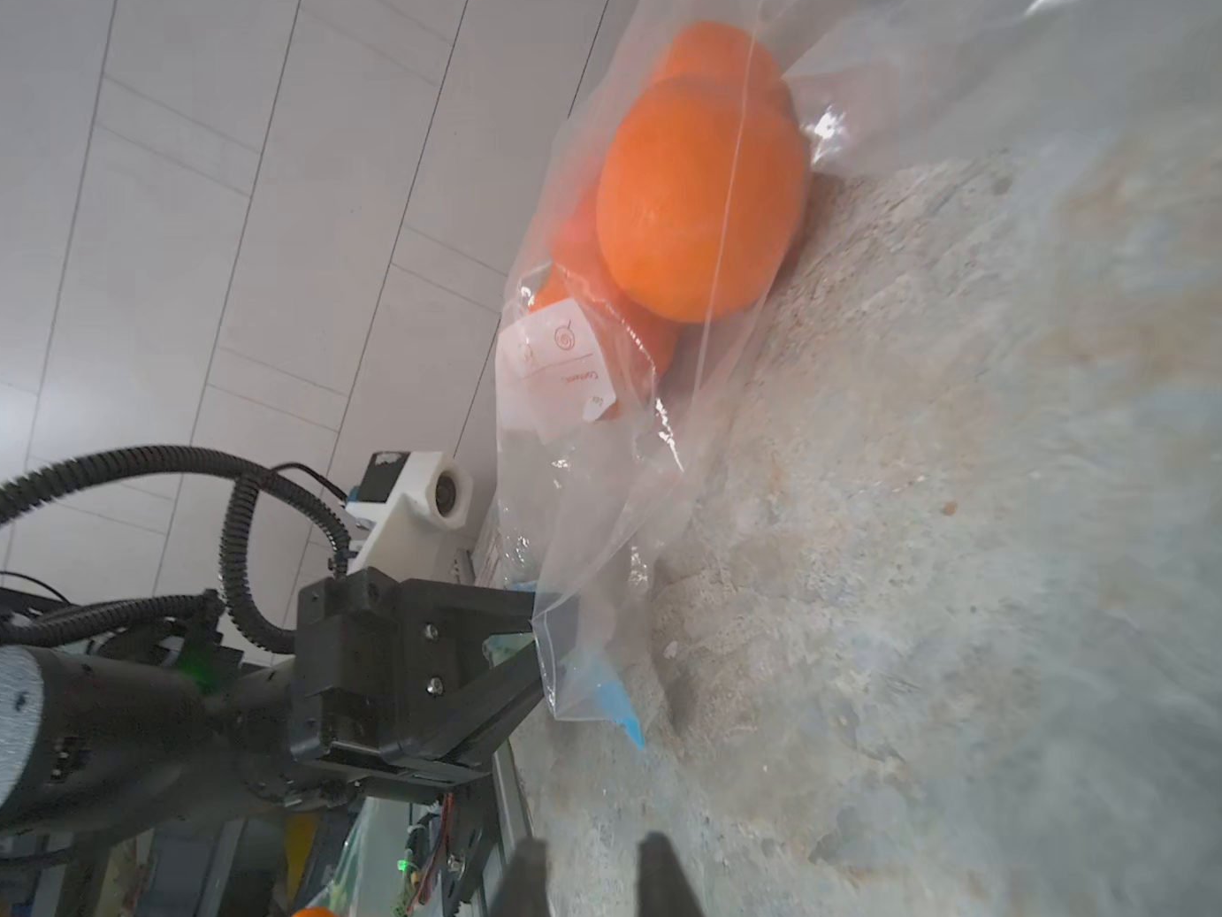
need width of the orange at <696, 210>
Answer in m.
0.08 m
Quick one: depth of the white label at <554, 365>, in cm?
26 cm
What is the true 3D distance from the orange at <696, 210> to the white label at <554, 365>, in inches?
3 in
